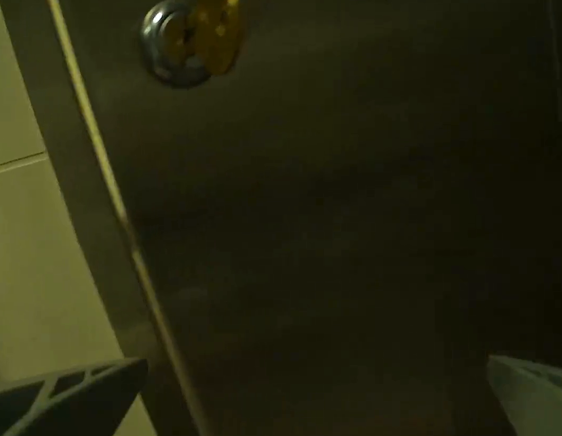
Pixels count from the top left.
Next, the distance between the spot at pixel (238, 26) and the spot at pixel (117, 65). [mm] A rough figure will do. Reply in plain English.
Answer: About 69 mm.
Range to the spot at pixel (37, 175) (mm)? A rough figure will do. Reply in plain English.
Answer: I'd say 291 mm.
So how far away from us is the spot at pixel (238, 26) in this picture (mm)? A rough figure will do. Reply in plain English.
Answer: About 282 mm from the camera.
What's the depth of the spot at pixel (311, 264) in this frame (mm)? A rough figure will do. Reply in plain English.
Answer: Depth: 326 mm.
How far away from the viewer does the spot at pixel (6, 268) sit (mm)? A rough figure will do. Reply in plain English.
Answer: 300 mm.
Give me the depth of the spot at pixel (493, 298). [mm] A rough figure will do. Reply in plain English.
Answer: Somewhere near 354 mm.
